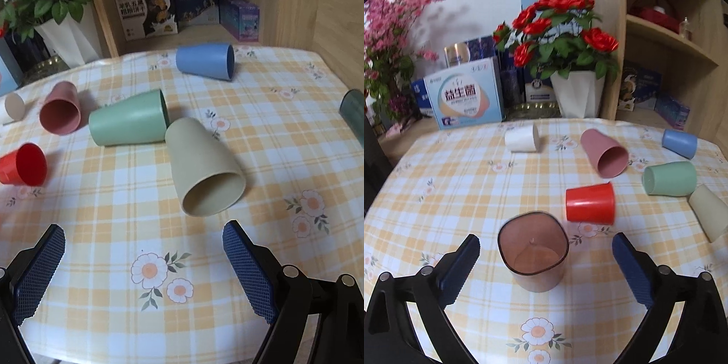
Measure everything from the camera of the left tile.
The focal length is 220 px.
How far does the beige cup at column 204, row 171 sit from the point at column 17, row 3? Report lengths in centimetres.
46.6 cm.
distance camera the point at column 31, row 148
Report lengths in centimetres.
27.2 cm.
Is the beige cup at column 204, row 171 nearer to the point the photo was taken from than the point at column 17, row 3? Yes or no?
Yes.
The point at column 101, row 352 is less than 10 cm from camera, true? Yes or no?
No.
